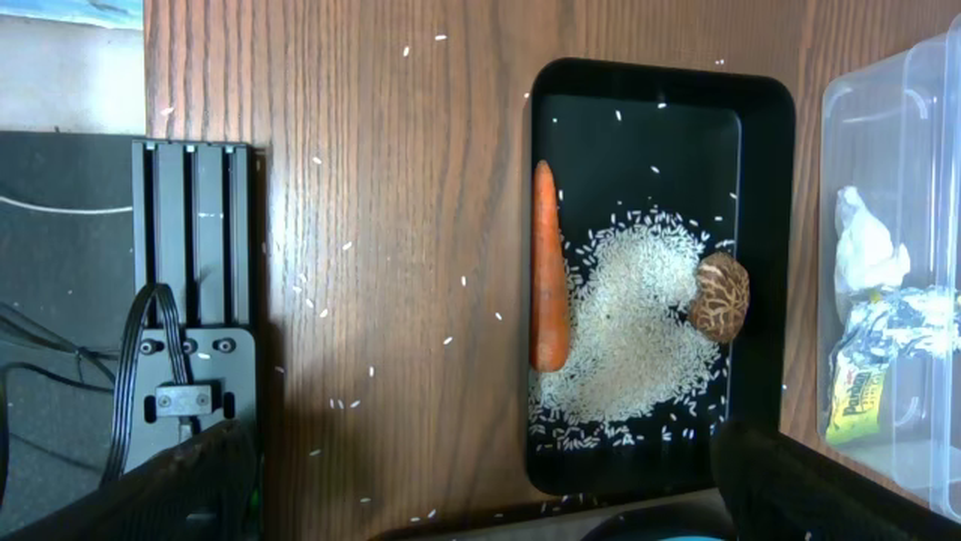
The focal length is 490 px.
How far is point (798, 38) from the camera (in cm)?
36.6
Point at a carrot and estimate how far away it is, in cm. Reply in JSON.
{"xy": [551, 313], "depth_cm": 31.1}
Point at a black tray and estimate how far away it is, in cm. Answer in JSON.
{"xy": [715, 140], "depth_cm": 35.4}
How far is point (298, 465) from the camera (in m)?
0.312
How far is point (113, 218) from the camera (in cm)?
30.7
